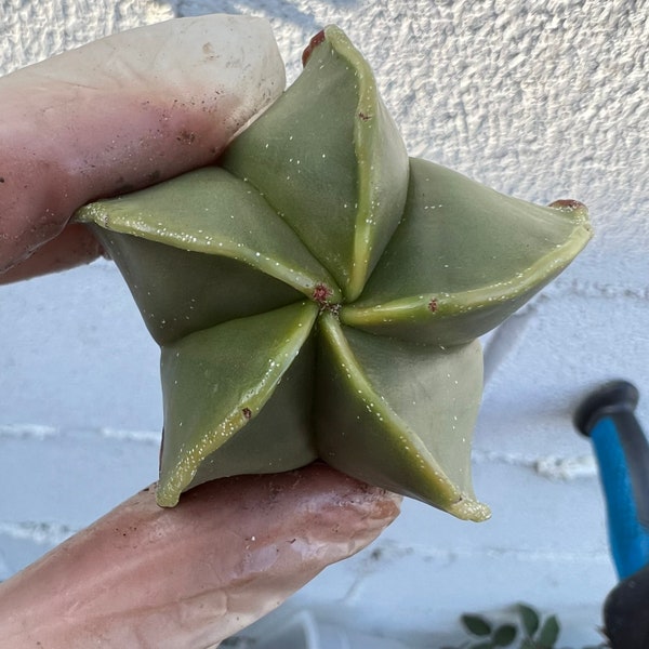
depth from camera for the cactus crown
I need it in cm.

About 16.8 cm from the camera.

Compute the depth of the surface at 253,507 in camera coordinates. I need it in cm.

It's about 20.5 cm away.

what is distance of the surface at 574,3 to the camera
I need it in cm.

22.7 cm, roughly.

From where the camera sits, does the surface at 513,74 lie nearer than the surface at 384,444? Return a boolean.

False

